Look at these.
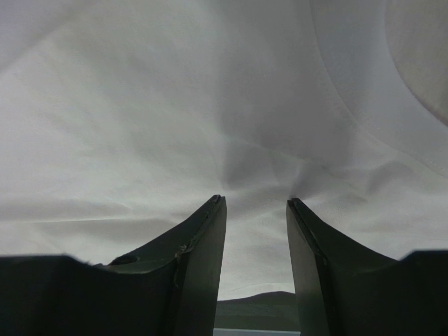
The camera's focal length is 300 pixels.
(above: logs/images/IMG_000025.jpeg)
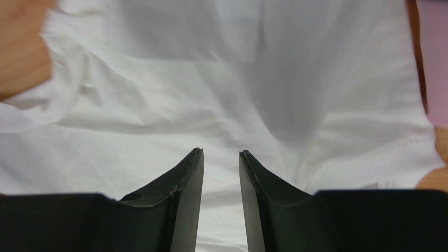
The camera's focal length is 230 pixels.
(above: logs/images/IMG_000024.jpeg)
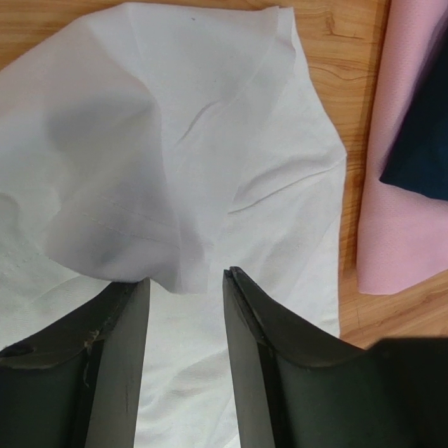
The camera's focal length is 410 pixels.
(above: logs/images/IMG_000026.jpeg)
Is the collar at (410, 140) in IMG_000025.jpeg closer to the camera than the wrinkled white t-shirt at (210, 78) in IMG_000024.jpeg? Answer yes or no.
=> Yes.
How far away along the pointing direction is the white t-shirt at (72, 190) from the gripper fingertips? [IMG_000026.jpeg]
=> 0.7 cm.
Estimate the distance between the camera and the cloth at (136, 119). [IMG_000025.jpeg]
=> 13.5 cm.
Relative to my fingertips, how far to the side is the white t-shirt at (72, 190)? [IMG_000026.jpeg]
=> 3.5 cm left.
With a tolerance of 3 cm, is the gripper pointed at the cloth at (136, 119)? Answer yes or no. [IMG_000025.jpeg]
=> No.
